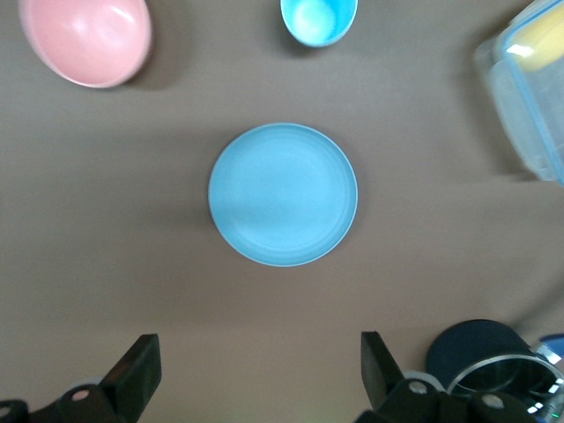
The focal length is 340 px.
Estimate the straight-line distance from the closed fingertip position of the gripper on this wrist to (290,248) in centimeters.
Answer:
33.2

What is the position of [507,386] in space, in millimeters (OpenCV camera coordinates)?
(316, 246, 479)

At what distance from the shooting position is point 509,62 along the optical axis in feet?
1.13

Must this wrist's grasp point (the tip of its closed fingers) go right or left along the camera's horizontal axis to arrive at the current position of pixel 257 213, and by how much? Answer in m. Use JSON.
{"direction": "left", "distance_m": 0.027}

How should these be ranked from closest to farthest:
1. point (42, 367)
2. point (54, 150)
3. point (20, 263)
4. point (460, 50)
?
point (460, 50)
point (54, 150)
point (20, 263)
point (42, 367)

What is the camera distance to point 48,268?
52.6cm

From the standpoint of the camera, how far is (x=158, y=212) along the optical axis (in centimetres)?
49.2

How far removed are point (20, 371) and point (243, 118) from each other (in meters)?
0.58

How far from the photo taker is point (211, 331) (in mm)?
549

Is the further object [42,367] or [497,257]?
[42,367]

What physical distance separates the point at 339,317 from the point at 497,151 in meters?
0.33

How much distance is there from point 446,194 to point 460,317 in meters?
0.20

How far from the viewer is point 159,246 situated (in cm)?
50.8

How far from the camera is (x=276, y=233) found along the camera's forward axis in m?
0.49

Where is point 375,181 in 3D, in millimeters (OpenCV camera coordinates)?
(126, -43, 470)

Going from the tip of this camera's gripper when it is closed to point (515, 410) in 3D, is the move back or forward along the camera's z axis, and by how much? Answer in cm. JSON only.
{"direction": "back", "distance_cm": 7.2}

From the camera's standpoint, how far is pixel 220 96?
0.44m

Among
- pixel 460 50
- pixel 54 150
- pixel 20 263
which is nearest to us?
pixel 460 50

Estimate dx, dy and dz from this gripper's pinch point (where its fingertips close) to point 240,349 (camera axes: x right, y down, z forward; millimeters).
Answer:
(-61, 164, 393)

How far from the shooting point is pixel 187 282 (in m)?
0.53

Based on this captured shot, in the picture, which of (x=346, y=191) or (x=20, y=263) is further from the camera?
(x=20, y=263)

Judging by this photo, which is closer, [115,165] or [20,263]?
[115,165]

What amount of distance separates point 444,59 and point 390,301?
0.34 metres

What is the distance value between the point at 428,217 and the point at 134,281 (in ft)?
1.48

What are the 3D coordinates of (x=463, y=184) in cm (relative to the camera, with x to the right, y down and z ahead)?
(24.5, -3.9, 46.4)

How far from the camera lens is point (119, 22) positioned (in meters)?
0.41

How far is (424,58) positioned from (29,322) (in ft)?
2.34
